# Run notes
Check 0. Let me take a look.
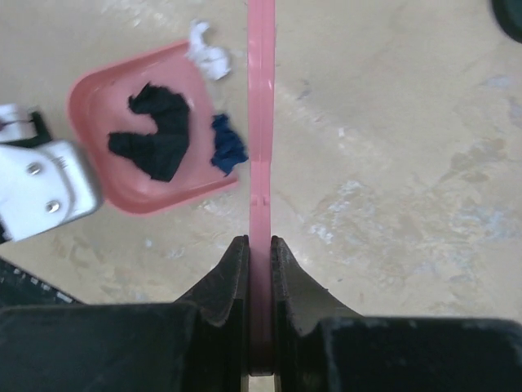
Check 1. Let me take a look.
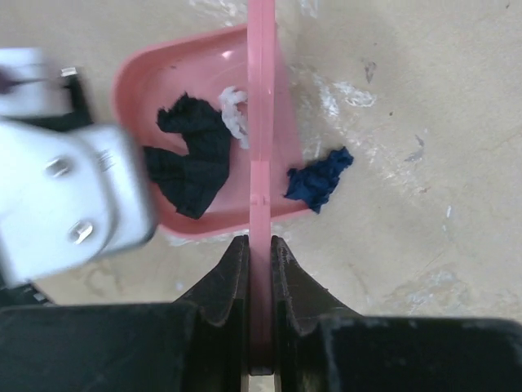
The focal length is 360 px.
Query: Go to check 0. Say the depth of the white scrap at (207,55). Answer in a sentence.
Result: The distance from the camera to the white scrap at (207,55) is 0.335 metres.
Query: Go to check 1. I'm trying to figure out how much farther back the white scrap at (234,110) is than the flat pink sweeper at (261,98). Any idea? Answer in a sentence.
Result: Subtracting the depth of the flat pink sweeper at (261,98) from that of the white scrap at (234,110) gives 0.139 metres.
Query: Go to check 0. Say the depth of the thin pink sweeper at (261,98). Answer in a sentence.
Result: The distance between the lens and the thin pink sweeper at (261,98) is 0.127 metres.
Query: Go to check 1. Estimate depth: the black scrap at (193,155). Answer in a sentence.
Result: The depth of the black scrap at (193,155) is 0.261 metres.
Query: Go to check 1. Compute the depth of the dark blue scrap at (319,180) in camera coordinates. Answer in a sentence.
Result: The dark blue scrap at (319,180) sits 0.265 metres from the camera.
